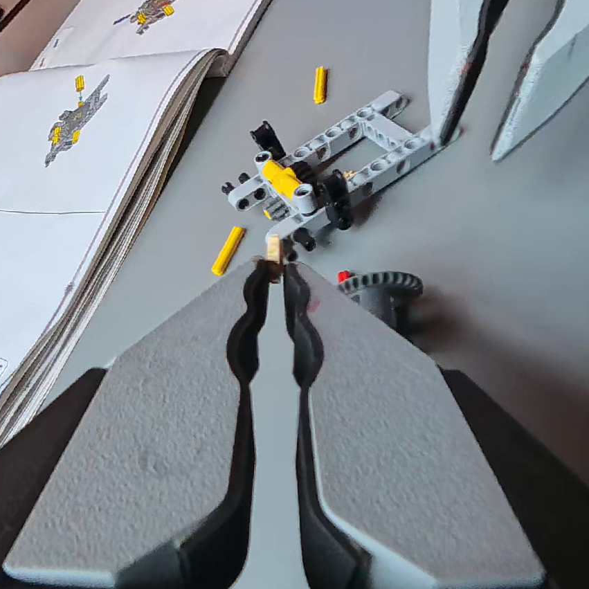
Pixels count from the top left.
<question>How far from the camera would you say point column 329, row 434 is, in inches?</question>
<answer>That's 3.2 in.</answer>
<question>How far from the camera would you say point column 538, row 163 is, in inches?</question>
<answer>That's 8.0 in.</answer>
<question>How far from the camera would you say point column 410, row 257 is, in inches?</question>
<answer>That's 8.0 in.</answer>
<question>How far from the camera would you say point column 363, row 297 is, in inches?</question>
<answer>That's 6.7 in.</answer>
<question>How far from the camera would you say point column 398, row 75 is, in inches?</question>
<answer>That's 10.3 in.</answer>
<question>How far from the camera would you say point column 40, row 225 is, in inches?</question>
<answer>That's 11.5 in.</answer>
